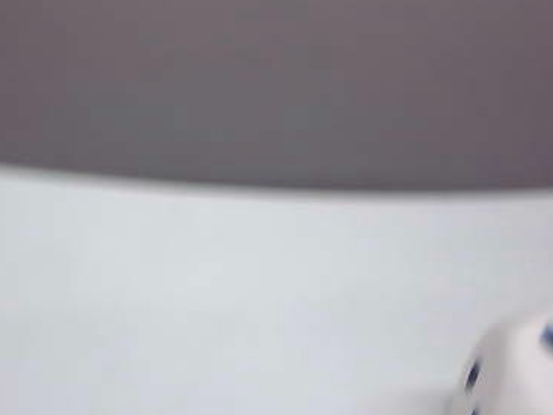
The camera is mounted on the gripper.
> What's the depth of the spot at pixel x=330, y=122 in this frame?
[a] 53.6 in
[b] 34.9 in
[b]
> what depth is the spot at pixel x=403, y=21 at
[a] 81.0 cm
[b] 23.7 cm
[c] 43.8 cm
[a]
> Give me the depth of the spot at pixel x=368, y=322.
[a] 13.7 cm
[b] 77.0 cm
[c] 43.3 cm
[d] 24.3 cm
[c]
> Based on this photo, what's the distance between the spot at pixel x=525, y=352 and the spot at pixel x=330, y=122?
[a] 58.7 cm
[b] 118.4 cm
[a]
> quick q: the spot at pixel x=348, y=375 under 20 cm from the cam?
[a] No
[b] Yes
[a]
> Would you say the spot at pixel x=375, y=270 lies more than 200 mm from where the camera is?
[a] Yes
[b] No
[a]
